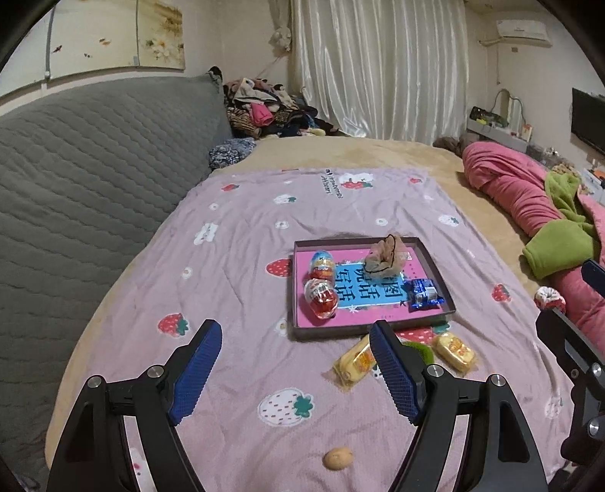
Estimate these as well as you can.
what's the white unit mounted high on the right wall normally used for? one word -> Cooling
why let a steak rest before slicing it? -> Resting lets the juices redistribute so less runs out when you cut it.
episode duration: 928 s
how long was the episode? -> The episode lasted 928 s.
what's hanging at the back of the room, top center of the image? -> a shiny white curtain
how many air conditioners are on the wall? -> There is one air conditioner.
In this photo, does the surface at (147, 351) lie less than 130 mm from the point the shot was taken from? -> No
